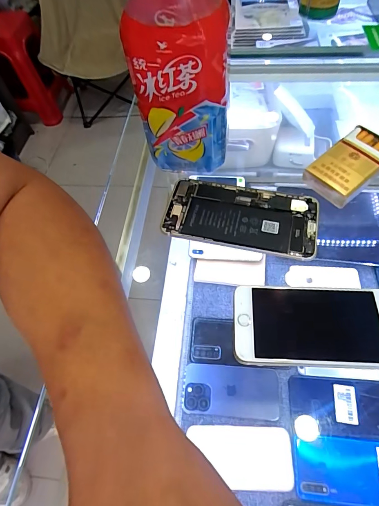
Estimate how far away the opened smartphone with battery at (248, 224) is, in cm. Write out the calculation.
Edge pixels: (168, 204), (318, 229)
Real span ≈ 15.9 cm
Span in pixels = √((318 - 168)² + (229 - 204)²) = 152 px
Focal length ≈ 320 px
Distance = focal length · real span / span in pixels = 320 · 15.9 / 152 = 33.5 cm
